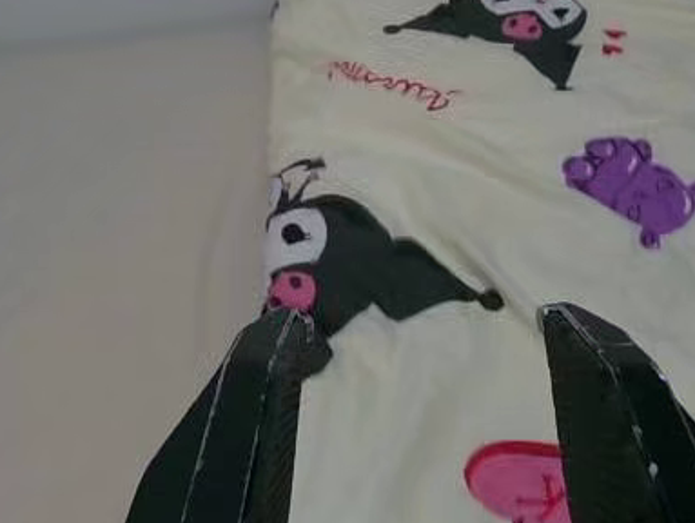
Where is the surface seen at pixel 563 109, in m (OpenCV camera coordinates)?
(0.198, -0.139, 0.669)

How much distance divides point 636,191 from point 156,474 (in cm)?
57.4

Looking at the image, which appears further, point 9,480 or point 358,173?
point 358,173

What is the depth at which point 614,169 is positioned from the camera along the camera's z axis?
0.61 meters

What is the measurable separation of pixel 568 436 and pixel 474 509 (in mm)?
332

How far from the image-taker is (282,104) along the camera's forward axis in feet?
2.41

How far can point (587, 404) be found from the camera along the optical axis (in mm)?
94

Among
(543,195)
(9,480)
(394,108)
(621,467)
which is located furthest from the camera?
(394,108)

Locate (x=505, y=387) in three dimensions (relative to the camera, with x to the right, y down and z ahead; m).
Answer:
(0.099, 0.079, 0.470)

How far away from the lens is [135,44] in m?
0.90

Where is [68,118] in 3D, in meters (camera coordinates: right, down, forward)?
(-0.303, -0.155, 0.809)

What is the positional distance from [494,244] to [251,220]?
0.23 meters

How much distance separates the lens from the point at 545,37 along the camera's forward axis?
2.477 ft

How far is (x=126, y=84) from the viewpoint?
2.775ft

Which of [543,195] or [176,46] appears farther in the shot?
[176,46]

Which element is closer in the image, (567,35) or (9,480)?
(9,480)

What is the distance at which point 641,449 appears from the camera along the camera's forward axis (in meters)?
0.08

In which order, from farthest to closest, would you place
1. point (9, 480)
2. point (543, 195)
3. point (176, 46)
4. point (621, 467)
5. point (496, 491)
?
point (176, 46), point (543, 195), point (9, 480), point (496, 491), point (621, 467)

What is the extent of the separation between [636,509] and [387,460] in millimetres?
369

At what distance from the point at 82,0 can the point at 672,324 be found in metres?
0.76

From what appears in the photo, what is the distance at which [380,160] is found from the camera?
0.63 m

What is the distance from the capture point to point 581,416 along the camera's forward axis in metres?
0.10

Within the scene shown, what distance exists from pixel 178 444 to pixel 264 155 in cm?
67.3
